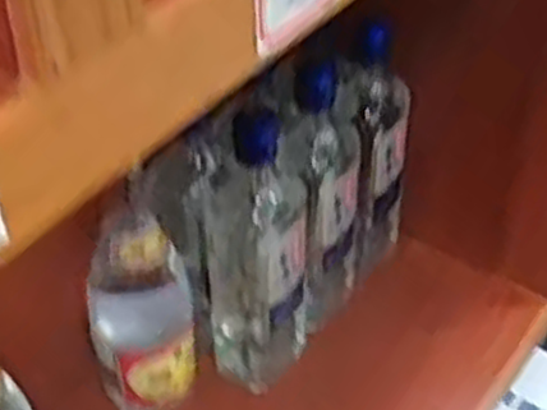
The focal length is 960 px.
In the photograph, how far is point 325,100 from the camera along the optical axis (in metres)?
0.702

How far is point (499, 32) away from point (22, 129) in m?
0.634

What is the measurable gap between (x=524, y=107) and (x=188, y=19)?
2.125 feet

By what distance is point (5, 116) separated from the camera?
200 millimetres

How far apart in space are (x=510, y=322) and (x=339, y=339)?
0.146m

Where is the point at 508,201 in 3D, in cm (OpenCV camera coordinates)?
(22.1, -0.4, 90.3)

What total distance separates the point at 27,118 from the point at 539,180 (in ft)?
2.416

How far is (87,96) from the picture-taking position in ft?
0.714

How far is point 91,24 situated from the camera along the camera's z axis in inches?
8.16

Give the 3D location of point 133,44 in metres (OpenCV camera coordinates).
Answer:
(-0.032, -0.037, 0.221)

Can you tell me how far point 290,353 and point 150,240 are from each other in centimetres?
20.4

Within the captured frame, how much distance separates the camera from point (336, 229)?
745 millimetres

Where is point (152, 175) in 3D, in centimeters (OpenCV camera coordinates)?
(-8.5, -2.1, 67.7)

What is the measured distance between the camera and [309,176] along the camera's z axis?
2.286 feet

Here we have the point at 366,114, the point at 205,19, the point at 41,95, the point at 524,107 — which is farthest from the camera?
the point at 524,107

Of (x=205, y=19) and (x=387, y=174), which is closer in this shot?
(x=205, y=19)

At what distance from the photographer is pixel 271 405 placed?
2.619 feet

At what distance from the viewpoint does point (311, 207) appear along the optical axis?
2.323 ft

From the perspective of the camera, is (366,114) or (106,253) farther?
(366,114)

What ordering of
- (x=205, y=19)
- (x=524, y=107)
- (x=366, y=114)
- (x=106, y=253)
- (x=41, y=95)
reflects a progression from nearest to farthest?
(x=41, y=95) < (x=205, y=19) < (x=106, y=253) < (x=366, y=114) < (x=524, y=107)

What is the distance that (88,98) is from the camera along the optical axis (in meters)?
0.218

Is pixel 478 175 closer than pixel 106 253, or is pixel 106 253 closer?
pixel 106 253

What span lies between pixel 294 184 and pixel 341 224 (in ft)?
0.271
